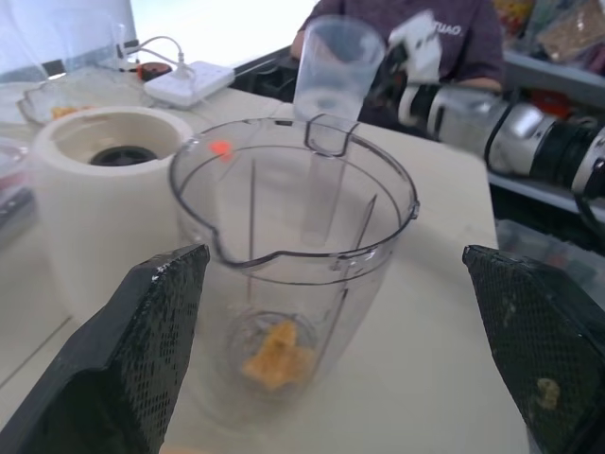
| farther from lens, the surface at (601, 40) or the surface at (585, 414) | the surface at (601, 40) |
| estimated depth of the surface at (587, 52) | 113.2cm |
| the surface at (399, 222) depth from viewpoint | 19.7cm |
| the surface at (585, 414) to the surface at (306, 203) straight line | 22.3cm |
